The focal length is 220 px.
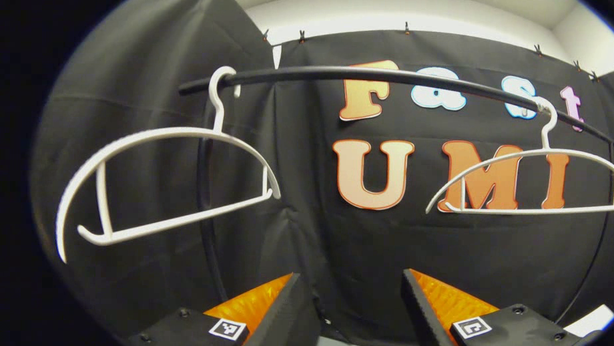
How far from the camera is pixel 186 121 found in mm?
519

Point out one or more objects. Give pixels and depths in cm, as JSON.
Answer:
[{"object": "rail", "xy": [392, 77], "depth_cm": 19.0}]

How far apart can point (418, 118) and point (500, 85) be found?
1.524 feet

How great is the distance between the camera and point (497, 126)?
0.564 metres

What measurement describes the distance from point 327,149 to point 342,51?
0.581m

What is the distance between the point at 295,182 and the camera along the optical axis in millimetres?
948

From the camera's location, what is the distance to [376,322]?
796mm

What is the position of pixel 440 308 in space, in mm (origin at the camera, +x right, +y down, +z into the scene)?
(65, 83, 74)

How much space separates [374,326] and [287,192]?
3.004 ft

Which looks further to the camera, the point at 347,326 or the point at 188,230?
the point at 347,326

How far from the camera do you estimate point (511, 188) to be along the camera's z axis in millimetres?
525

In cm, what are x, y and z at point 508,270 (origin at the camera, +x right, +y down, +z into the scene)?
(84.1, 49.5, 50.8)

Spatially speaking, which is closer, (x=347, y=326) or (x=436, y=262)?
(x=436, y=262)

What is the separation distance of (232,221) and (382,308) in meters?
0.820

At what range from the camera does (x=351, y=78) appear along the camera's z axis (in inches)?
7.95

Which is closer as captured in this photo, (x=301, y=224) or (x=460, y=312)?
(x=460, y=312)

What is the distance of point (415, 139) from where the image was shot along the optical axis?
716 millimetres

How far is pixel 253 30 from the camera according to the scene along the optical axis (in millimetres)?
774
